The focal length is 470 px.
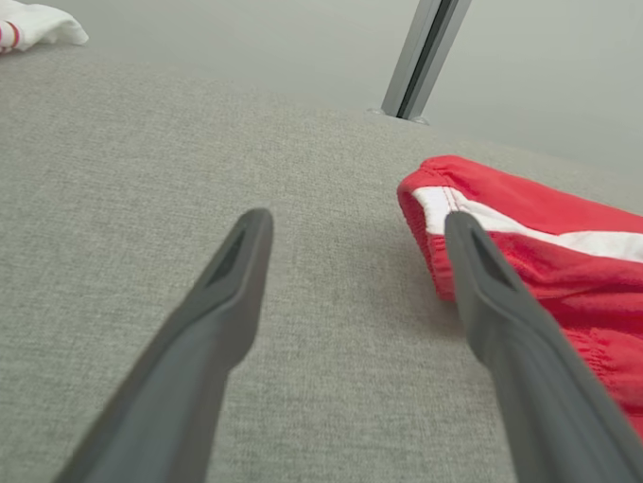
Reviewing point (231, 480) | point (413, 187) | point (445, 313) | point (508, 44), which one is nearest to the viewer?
point (231, 480)

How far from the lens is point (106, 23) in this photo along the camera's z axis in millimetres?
615

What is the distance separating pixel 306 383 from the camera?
0.610ft

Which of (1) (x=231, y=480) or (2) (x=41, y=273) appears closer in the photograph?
(1) (x=231, y=480)

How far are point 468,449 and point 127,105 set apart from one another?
10.87 inches

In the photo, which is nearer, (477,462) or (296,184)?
(477,462)

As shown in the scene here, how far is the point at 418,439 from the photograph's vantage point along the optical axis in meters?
0.179

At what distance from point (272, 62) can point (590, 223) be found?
0.536 metres

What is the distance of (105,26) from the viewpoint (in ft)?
2.025

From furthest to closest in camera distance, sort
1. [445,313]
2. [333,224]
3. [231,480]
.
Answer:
[333,224] → [445,313] → [231,480]

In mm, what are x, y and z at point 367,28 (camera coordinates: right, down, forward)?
(63, -297, 622)

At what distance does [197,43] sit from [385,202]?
18.81 inches

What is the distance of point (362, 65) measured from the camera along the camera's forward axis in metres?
0.657

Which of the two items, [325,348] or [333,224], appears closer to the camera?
[325,348]

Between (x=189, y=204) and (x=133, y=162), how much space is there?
4.4cm

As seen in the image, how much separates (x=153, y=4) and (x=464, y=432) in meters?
0.626

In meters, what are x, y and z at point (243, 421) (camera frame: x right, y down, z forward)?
(-0.026, 0.062, 0.171)

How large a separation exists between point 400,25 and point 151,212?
51.8cm

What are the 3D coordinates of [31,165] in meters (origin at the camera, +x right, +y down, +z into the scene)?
(-0.142, -0.038, 0.240)

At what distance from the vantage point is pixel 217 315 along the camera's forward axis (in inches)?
3.12

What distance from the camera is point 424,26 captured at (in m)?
0.622

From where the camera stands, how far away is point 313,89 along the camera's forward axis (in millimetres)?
679

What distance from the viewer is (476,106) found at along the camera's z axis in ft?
2.315
